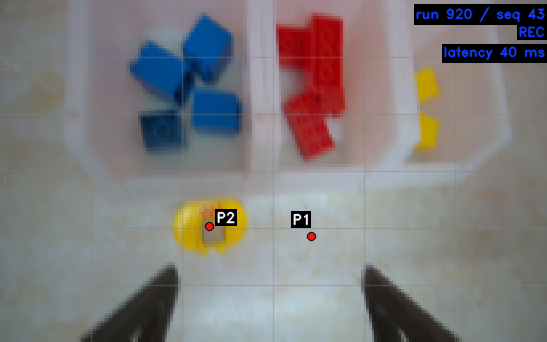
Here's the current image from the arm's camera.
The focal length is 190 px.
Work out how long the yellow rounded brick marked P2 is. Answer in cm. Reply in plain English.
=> The physical length of the yellow rounded brick marked P2 comes to roughly 6.3 cm.
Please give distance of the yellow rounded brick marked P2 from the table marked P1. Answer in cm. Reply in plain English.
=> A string stretched from the yellow rounded brick marked P2 to the table marked P1 would measure 11.4 cm.
